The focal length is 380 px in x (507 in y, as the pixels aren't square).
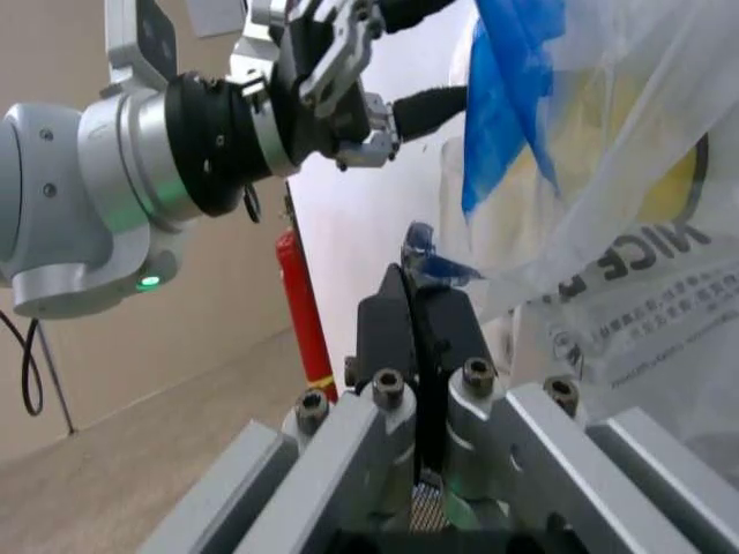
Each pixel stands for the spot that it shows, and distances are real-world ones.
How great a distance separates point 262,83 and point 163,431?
1612 millimetres

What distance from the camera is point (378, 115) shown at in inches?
10.51

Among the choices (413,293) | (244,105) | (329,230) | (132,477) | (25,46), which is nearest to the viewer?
(413,293)

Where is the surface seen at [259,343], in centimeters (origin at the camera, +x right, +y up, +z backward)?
(-64.3, -28.9, -226.3)

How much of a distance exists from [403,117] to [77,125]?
0.213m

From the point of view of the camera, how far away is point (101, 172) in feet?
0.719

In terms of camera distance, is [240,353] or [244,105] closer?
[244,105]

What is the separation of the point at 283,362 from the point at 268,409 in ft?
1.421

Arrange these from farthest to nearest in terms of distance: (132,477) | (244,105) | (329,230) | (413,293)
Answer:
(132,477) → (329,230) → (244,105) → (413,293)

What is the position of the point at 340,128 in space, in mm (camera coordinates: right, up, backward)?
(-16, 71, -233)

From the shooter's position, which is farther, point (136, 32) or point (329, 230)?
point (329, 230)

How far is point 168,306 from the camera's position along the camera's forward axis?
2.063 meters

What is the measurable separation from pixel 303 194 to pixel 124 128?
27.65 inches

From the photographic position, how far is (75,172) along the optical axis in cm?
22.4

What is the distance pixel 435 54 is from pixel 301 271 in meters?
0.658

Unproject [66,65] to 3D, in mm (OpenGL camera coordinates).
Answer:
(-1482, 799, -1828)

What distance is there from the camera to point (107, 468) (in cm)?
137.4

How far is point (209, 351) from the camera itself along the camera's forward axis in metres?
2.159

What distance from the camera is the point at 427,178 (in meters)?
0.535

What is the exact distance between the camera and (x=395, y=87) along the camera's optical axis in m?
0.550

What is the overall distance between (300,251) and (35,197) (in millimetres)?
815

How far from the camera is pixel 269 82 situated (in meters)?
0.210
